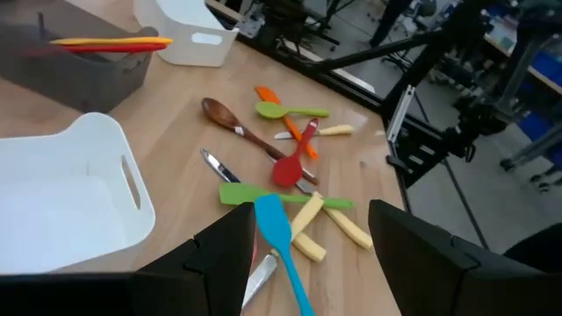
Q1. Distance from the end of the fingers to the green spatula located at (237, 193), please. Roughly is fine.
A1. about 25 cm

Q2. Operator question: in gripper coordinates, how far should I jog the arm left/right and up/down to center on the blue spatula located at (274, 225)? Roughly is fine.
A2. 2 cm to the left and 12 cm down

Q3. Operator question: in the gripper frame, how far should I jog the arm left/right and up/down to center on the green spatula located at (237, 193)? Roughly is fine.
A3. 7 cm to the left and 10 cm down

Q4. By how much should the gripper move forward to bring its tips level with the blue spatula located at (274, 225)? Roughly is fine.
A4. about 18 cm

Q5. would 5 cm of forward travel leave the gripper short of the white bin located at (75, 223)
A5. yes

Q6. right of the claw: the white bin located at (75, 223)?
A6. no

